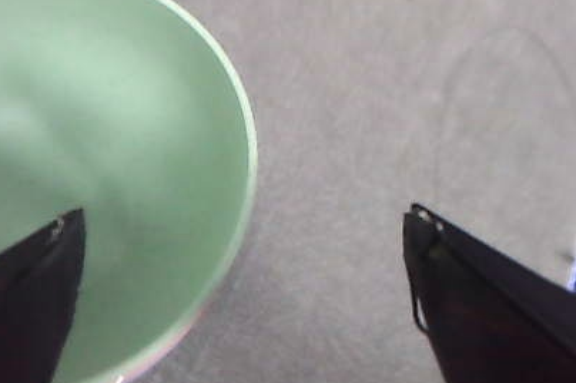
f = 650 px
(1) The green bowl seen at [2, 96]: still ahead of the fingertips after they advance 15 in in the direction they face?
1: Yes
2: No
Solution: 2: No
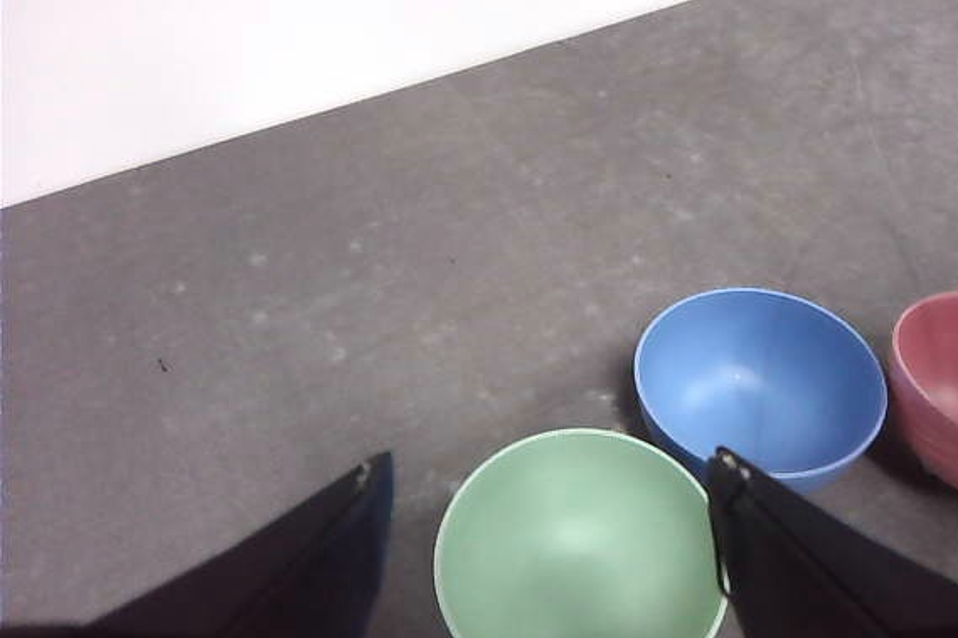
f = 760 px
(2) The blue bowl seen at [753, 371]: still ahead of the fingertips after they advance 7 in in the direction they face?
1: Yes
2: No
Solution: 1: Yes
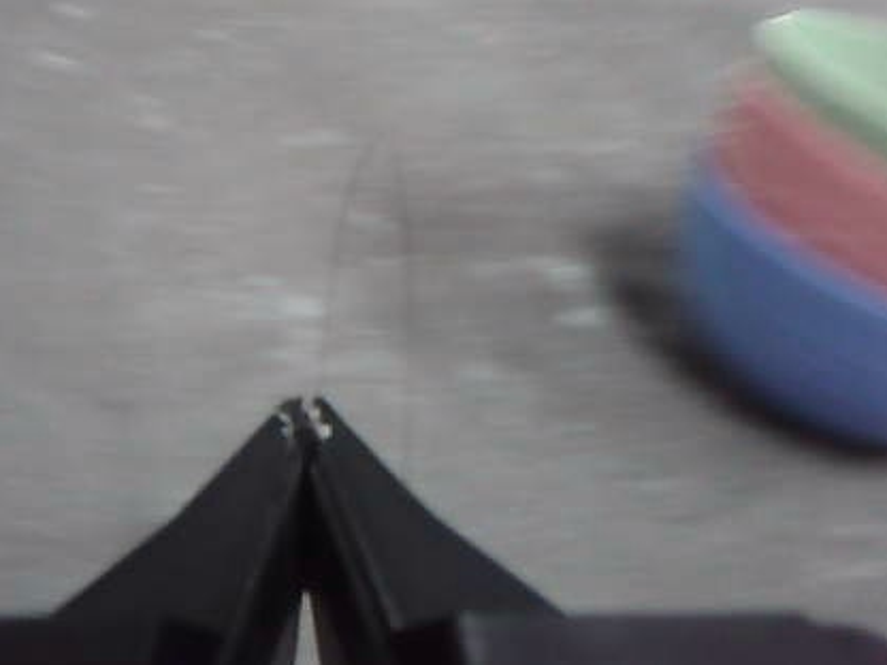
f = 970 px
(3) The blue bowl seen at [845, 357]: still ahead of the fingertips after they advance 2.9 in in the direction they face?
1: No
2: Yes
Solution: 2: Yes
